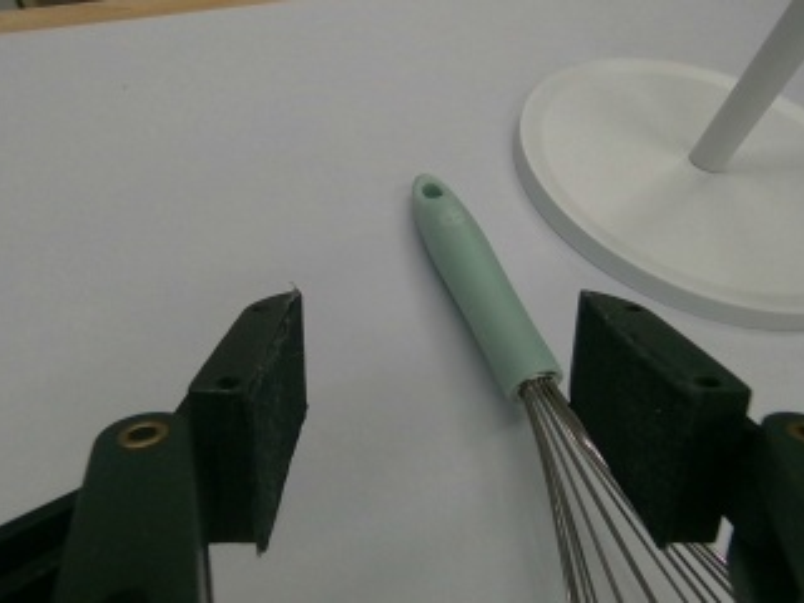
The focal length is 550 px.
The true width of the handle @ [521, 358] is 2.1 cm.
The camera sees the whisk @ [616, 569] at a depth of 17.2 cm.
